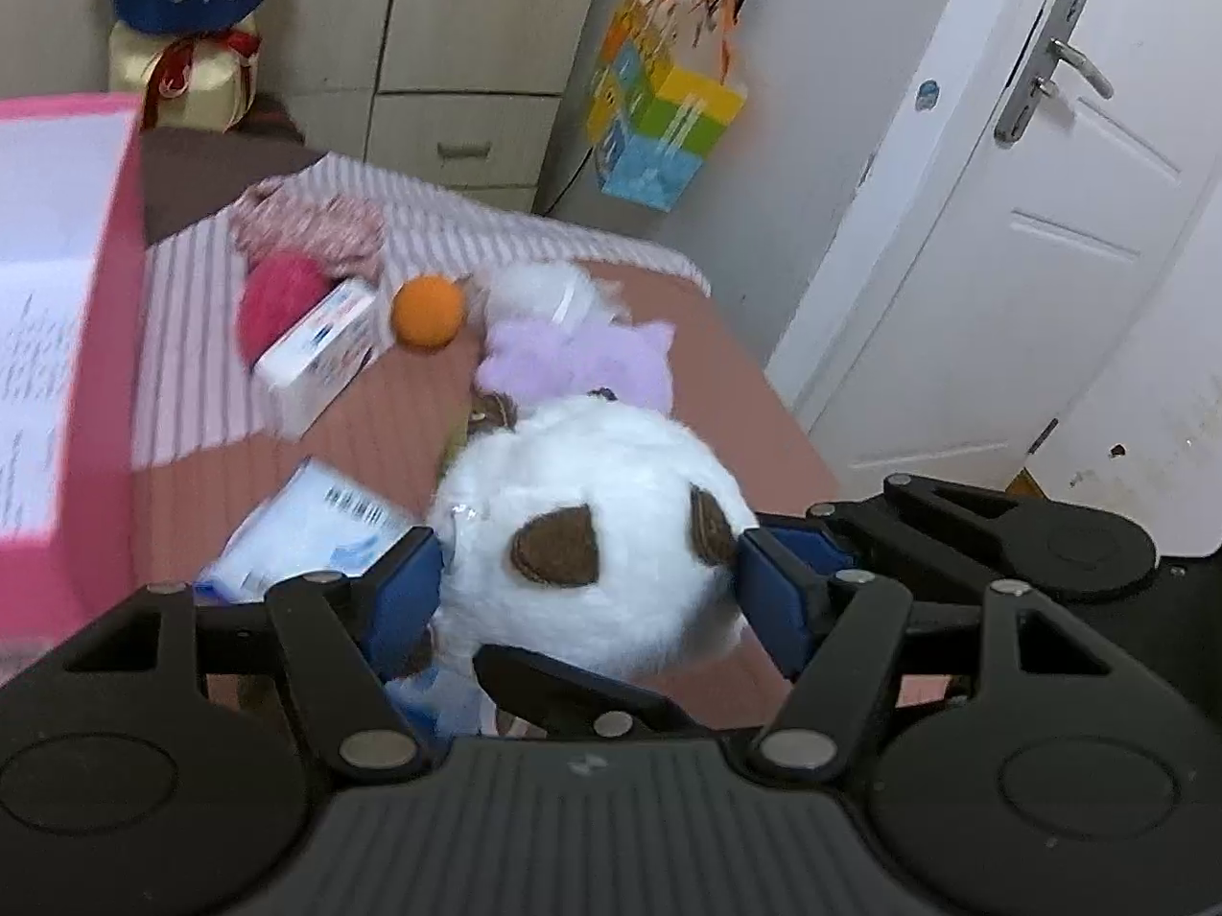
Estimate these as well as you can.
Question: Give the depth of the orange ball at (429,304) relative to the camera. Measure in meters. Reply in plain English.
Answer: Along the camera's viewing axis, the orange ball at (429,304) is 0.383 meters out.

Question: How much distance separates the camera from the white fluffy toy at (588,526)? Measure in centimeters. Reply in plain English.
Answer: The white fluffy toy at (588,526) sits 13.7 centimeters from the camera.

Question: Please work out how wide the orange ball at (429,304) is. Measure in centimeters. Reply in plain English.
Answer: The physical width of the orange ball at (429,304) comes out to 4.1 centimeters.

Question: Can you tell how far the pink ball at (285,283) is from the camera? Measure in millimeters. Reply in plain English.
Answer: The distance from the camera to the pink ball at (285,283) is 334 millimeters.

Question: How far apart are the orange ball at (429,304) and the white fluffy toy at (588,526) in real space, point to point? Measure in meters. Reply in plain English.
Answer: The 3D distance between the orange ball at (429,304) and the white fluffy toy at (588,526) comes to 0.269 meters.

